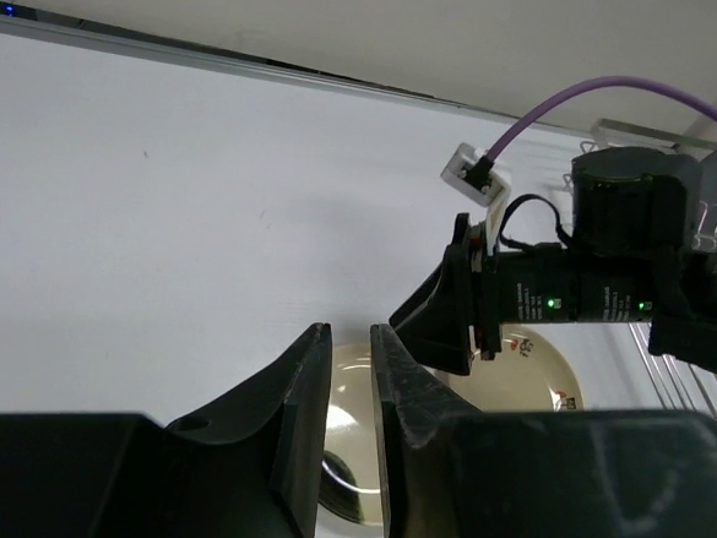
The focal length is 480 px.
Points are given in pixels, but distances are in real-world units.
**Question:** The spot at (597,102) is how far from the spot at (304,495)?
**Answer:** 864 mm.

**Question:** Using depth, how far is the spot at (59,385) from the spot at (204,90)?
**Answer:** 374 mm.

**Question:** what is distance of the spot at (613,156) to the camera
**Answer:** 301 mm.

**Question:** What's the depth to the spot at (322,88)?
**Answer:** 648 mm.

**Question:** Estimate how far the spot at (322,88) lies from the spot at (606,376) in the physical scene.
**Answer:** 499 mm.

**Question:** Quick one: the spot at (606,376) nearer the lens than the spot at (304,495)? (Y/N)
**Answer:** N.

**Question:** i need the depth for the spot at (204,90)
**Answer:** 575 mm.

